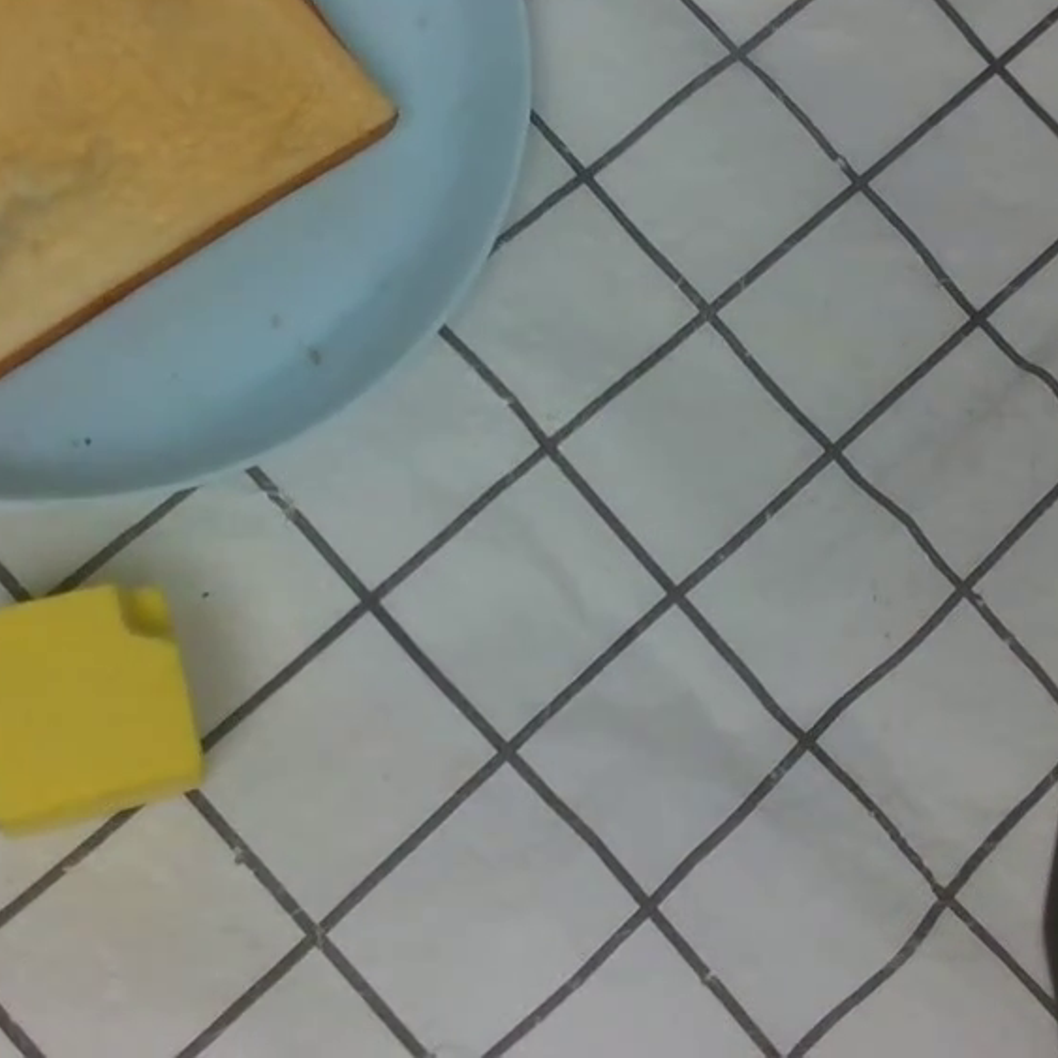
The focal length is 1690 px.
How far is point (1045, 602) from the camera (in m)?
0.362
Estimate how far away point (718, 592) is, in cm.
34.8
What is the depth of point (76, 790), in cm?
28.1
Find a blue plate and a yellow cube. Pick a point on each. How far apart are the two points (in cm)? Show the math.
Blue plate: pixel (258, 337), depth ≈ 34.1 cm
Yellow cube: pixel (74, 684), depth ≈ 28.6 cm
Offset across the image ≈ 6.5 cm
Depth offset = 34.1 - 28.6 = 5.5 cm
Total distance = √(offset across the image² + depth offset²) = √(6.5² + 5.5²) = 8.5 cm
